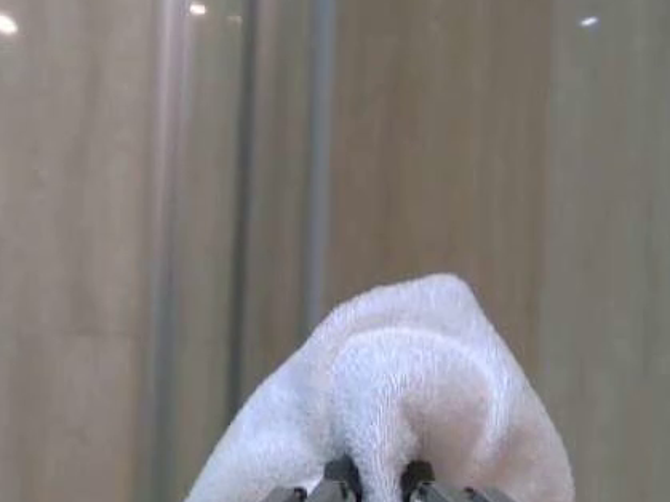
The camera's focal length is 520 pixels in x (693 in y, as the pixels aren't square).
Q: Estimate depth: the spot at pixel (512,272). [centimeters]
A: 109.6 centimeters
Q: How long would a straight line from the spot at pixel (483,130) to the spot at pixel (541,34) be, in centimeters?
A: 23.4 centimeters
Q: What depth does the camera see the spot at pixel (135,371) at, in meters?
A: 0.751 meters
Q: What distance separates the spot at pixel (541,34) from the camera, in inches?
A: 45.2 inches
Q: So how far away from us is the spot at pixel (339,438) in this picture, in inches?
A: 7.7 inches
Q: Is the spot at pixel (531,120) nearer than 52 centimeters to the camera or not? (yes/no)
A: no
